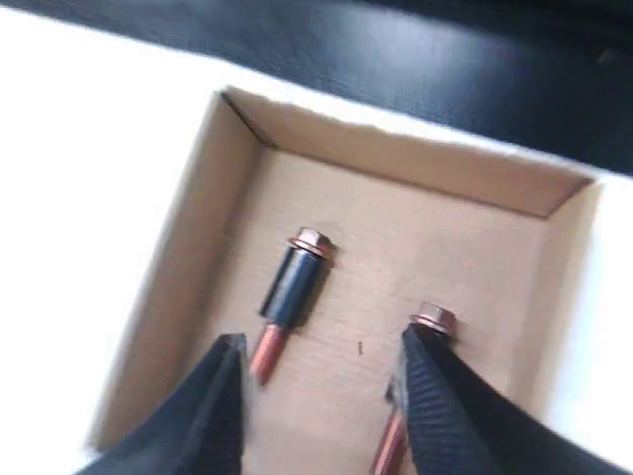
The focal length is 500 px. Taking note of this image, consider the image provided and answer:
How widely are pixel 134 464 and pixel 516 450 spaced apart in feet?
0.173

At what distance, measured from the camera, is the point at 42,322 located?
0.257 meters

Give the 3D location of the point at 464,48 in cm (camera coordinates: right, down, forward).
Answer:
(7.2, -9.2, 23.7)

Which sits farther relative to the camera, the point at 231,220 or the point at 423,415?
the point at 231,220

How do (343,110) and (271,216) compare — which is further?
(271,216)

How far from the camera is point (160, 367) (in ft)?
0.726

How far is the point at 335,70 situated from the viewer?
245mm

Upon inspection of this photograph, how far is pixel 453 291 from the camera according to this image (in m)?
0.222

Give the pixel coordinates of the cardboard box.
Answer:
(183, 296)

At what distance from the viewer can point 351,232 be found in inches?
9.19

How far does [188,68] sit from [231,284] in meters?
0.117

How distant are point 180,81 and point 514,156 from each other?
17.3 cm

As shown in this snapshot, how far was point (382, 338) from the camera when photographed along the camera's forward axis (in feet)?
0.731

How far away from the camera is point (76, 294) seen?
0.255 m

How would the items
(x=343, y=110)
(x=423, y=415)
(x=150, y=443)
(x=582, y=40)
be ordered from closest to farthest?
(x=150, y=443), (x=423, y=415), (x=343, y=110), (x=582, y=40)

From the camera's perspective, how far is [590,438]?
19.7 centimetres

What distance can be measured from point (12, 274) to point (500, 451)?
26.6 centimetres

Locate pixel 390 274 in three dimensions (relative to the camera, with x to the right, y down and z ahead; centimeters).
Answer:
(3.4, 1.7, 22.8)
